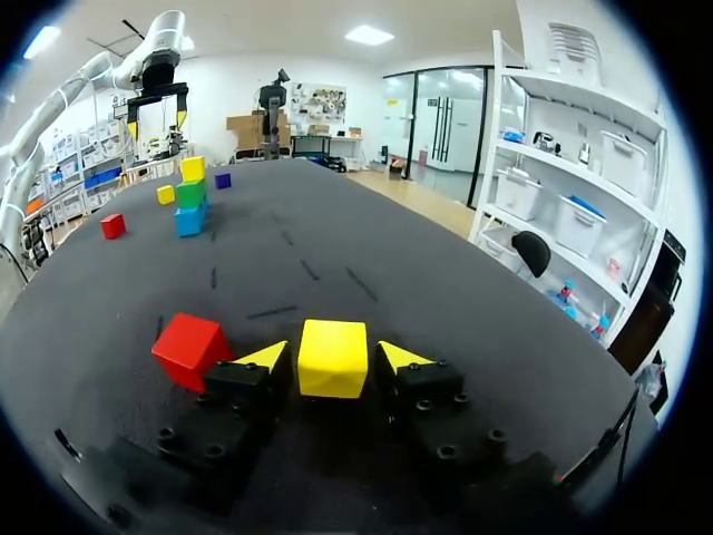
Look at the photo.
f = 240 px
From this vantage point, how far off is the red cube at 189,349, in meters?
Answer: Around 0.09 meters.
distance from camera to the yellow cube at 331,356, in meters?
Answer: Roughly 0.09 meters.
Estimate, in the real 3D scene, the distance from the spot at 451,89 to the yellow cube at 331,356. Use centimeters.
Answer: I'd say 437 centimeters.
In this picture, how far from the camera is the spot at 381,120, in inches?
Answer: Depth: 181 inches.
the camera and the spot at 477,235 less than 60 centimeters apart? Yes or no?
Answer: No
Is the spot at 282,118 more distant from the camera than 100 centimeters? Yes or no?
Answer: Yes
